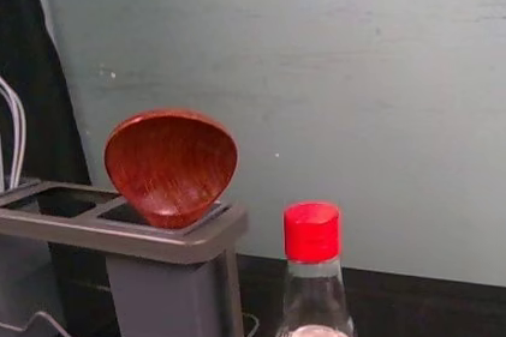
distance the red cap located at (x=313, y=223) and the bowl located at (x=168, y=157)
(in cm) 7.5
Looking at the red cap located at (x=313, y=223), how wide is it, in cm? 2.7
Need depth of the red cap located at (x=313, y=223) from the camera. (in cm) 22.8
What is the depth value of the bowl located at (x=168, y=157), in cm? 22.4
